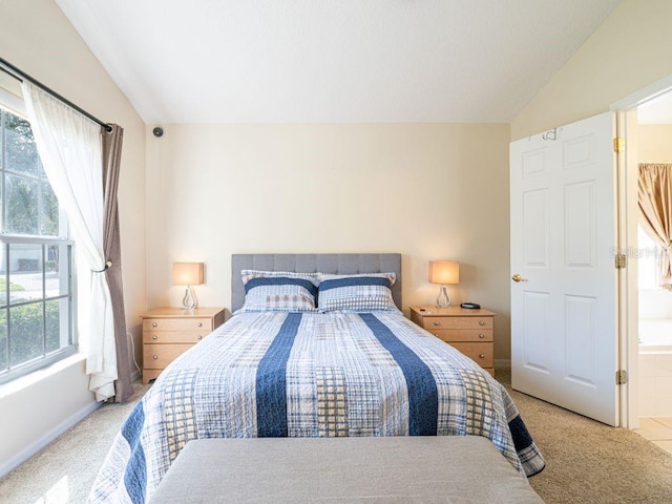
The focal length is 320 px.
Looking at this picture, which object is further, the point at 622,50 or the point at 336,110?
the point at 336,110

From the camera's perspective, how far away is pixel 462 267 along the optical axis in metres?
3.32

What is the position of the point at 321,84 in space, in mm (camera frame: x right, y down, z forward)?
(-122, -1444, 2799)

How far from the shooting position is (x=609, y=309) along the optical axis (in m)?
2.18

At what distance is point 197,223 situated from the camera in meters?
3.25

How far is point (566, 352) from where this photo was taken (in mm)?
2424

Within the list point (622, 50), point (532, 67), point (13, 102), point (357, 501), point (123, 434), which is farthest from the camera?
point (532, 67)

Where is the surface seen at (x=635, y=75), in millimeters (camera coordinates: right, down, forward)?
(1923, -1135, 2082)

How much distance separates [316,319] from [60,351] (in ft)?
5.84

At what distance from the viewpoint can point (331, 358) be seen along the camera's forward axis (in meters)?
1.47

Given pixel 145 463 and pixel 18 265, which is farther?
pixel 18 265

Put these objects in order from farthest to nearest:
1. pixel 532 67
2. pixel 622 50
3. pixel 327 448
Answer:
pixel 532 67
pixel 622 50
pixel 327 448

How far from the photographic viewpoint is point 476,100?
3006 millimetres

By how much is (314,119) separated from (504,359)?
309 centimetres

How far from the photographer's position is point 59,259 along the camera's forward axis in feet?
7.50

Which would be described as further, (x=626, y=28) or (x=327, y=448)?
(x=626, y=28)

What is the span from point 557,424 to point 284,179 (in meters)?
2.98

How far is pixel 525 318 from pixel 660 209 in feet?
6.44

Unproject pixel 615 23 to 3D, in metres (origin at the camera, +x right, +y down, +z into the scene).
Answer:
(1.91, -1.56, 2.21)

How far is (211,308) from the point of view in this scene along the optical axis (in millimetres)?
3203

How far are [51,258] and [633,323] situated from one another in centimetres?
394

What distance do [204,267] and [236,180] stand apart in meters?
0.93

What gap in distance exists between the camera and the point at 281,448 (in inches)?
42.8
